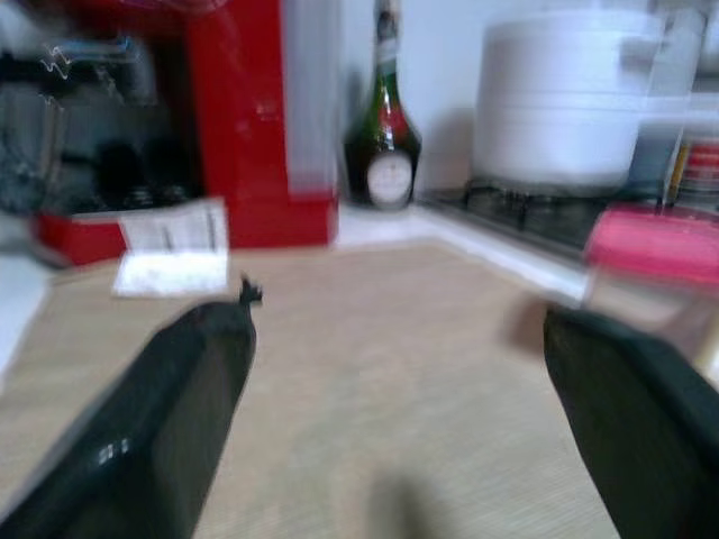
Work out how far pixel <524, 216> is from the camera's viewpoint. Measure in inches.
around 19.3in
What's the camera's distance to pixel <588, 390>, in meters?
around 0.083m
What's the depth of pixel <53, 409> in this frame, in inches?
around 7.9in
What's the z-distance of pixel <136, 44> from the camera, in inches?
around 13.4in
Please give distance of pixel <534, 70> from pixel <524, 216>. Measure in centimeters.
around 15.2cm
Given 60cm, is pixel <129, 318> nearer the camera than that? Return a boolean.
true
